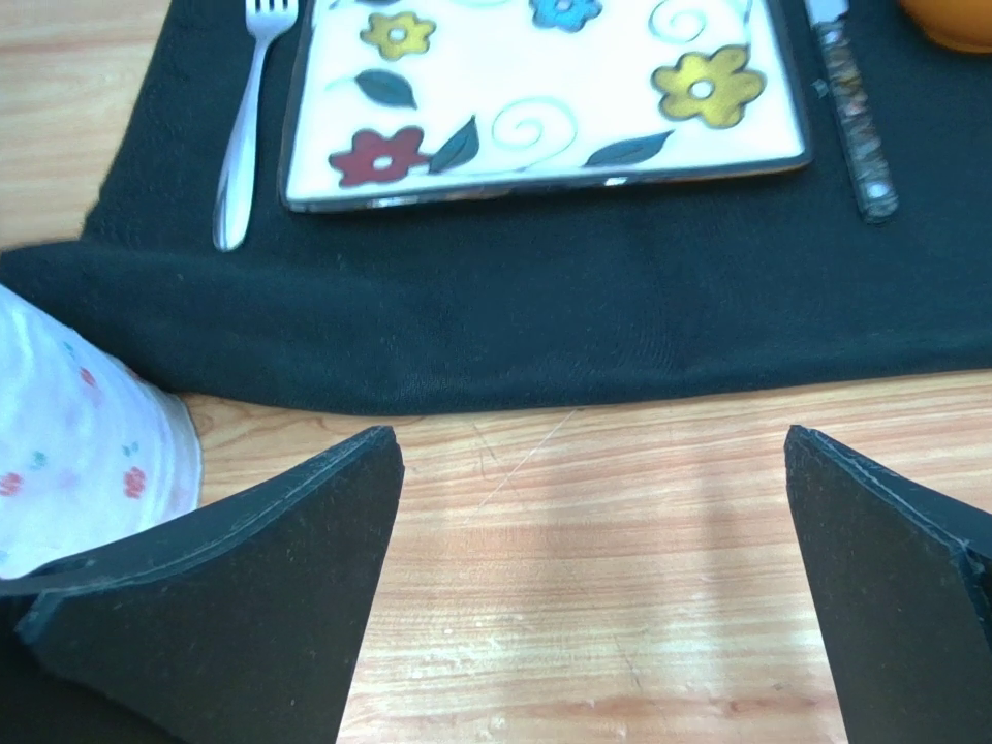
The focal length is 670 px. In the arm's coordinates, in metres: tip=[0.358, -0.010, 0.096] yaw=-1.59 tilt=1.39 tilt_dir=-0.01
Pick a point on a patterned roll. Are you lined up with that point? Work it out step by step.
Patterned roll: pixel (34, 419)
Where the gripper would land if it went straight down: (603, 541)
Offset right in the picture ≈ -0.140 m
Offset up in the picture ≈ 0.012 m
Picture right, in the arm's axes = (cos(yaw), sin(yaw)) = (cos(-1.59), sin(-1.59)) = (-0.019, -1.000)
Picture up, in the arm's axes = (-sin(yaw), cos(yaw)) = (1.000, -0.019)
Move = offset right × picture right + offset up × picture up = -0.140 × (-0.019, -1.000) + 0.012 × (1.000, -0.019) = (0.015, 0.140) m
New position = tip + move = (0.358, -0.010) + (0.015, 0.140) = (0.373, 0.130) m
Distance to move = √(0.015² + 0.140²) = 0.141 m
Lined up (within 0.02 m)? 0.141 ≥ 0.02, so no
